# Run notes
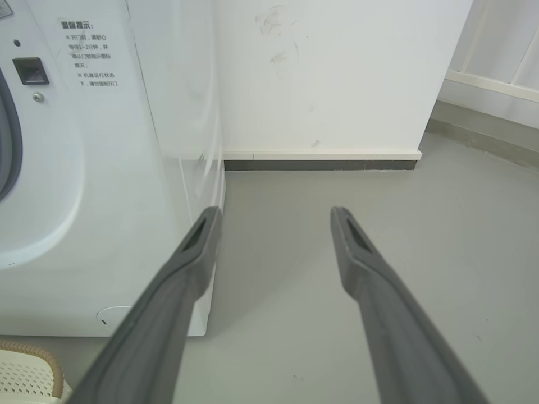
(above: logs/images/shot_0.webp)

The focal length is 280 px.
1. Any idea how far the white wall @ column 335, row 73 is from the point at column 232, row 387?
approximately 809 mm
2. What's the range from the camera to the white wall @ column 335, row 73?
approximately 799 mm
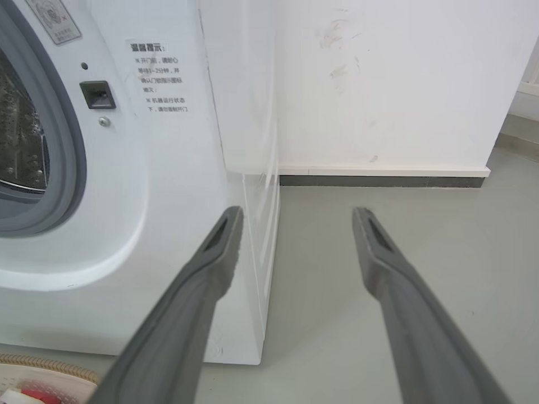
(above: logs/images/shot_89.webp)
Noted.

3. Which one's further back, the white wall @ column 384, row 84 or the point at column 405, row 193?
the point at column 405, row 193
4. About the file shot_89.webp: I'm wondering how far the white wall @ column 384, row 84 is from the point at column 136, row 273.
approximately 743 mm
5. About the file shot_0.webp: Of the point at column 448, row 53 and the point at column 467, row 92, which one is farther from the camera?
the point at column 467, row 92
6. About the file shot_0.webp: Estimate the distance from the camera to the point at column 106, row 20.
approximately 195 mm
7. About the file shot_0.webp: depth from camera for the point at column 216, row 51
approximately 762 mm
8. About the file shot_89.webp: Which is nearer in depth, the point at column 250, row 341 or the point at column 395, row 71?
the point at column 250, row 341
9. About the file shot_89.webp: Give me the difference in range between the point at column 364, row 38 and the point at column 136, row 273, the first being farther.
approximately 337 mm
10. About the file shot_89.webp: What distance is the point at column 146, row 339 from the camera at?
approximately 64 mm
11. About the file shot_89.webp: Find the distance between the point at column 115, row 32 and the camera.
approximately 186 mm
